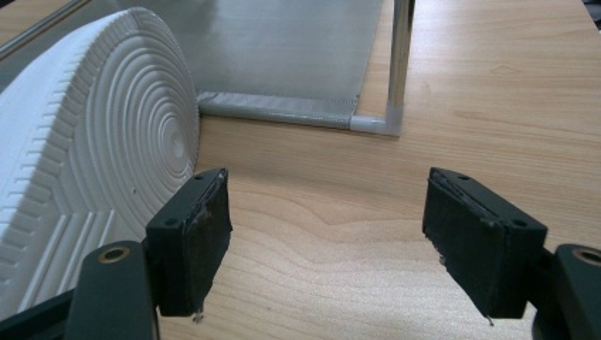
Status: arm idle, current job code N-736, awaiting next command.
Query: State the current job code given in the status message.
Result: N-736
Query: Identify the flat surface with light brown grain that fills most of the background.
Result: It is a wood-grain tabletop.
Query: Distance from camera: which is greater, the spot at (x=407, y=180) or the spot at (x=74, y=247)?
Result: The spot at (x=407, y=180)
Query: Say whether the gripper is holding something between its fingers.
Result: No, the space between the gripper's fingers is empty.
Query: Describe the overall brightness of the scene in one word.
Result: Moderate
